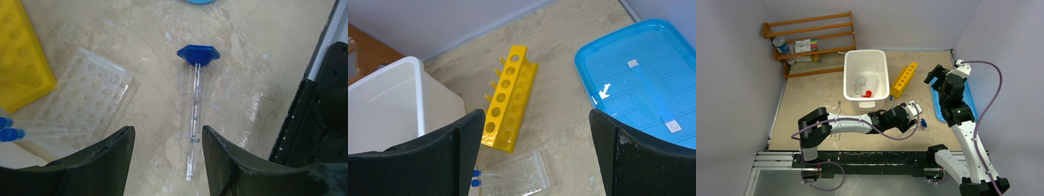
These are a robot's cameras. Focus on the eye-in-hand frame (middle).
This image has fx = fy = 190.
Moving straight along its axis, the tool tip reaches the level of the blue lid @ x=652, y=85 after 18.1 centimetres.
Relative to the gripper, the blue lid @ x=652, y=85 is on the right.
